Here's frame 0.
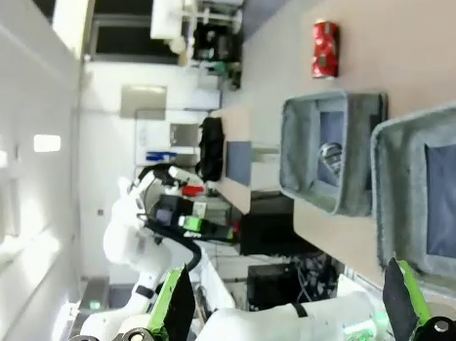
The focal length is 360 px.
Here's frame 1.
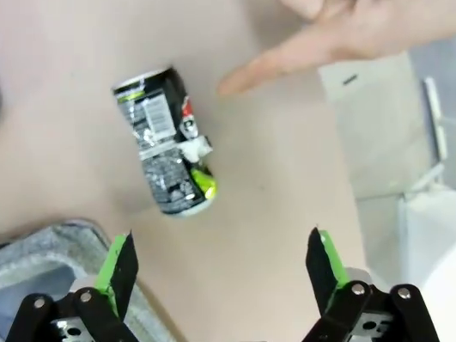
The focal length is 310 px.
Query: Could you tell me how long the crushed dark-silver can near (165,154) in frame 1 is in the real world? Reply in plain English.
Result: At full length, the crushed dark-silver can near (165,154) in frame 1 measures close to 0.108m.
